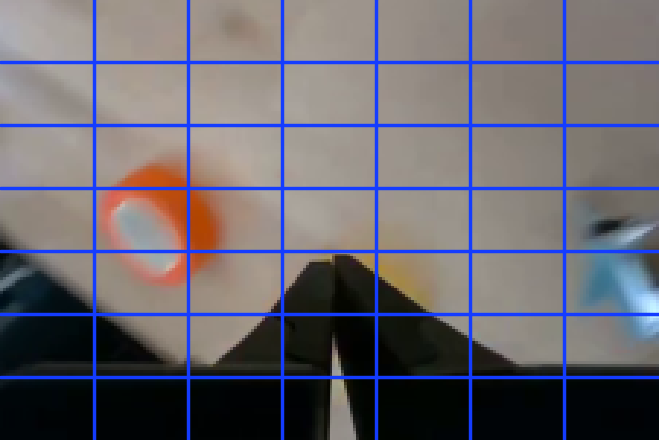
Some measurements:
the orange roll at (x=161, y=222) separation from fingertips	130 mm
